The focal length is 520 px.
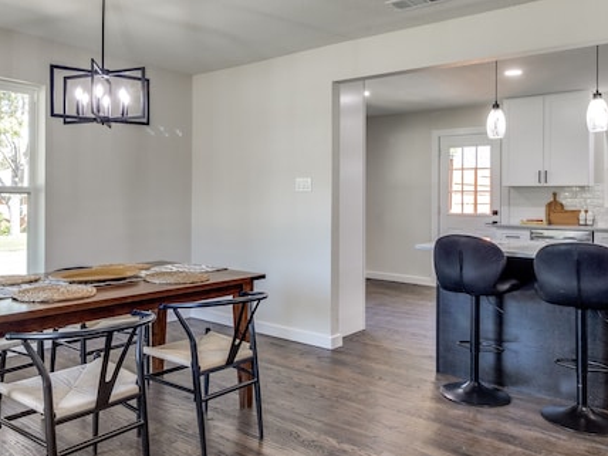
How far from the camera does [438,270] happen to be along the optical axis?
3290 mm

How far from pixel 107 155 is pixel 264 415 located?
8.62 feet

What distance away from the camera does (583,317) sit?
2.86 meters

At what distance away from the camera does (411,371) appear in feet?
12.1

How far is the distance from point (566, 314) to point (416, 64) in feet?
6.16

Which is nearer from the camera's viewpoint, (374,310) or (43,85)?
(43,85)

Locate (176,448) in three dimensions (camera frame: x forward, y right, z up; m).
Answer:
(2.46, -0.60, -1.04)

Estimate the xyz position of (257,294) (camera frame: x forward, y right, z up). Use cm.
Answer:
(253, -23, -32)

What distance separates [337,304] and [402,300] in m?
2.11

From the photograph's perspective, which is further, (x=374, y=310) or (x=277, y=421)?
(x=374, y=310)

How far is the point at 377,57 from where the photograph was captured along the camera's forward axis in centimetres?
387

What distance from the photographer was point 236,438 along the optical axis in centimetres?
258

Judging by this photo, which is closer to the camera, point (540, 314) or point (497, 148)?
point (540, 314)

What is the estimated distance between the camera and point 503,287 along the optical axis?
3122 mm

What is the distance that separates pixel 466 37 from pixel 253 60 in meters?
1.83

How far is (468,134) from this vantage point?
22.4ft

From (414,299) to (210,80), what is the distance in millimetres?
3420

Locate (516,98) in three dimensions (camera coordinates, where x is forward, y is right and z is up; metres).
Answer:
(5.99, 2.37, 1.45)

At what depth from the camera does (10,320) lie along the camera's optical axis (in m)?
1.91

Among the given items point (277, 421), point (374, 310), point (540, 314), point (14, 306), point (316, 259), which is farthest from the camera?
point (374, 310)

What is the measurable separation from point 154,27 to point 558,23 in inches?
102

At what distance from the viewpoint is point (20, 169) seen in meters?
3.83

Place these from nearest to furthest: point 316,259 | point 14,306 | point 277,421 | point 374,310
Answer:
point 14,306 → point 277,421 → point 316,259 → point 374,310
